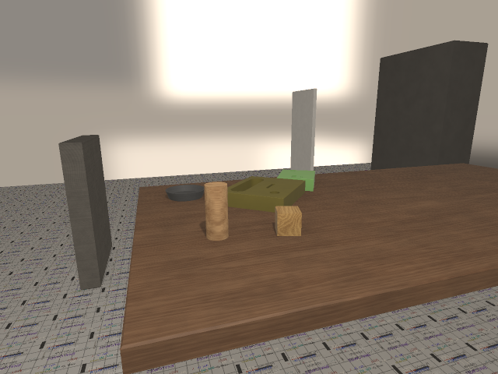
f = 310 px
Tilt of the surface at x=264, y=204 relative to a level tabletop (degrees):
90
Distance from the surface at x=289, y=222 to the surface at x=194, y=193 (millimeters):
278
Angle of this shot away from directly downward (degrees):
76
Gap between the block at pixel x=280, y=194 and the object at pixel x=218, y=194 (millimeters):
132
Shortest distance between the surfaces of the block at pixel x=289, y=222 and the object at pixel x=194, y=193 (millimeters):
236
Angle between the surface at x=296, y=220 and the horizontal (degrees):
90
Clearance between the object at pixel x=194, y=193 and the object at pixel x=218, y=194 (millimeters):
197
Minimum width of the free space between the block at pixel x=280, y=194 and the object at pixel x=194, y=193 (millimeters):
61
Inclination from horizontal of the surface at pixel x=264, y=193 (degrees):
2
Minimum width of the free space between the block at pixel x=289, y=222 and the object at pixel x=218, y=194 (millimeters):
78
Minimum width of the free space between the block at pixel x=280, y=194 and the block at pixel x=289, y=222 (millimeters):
74
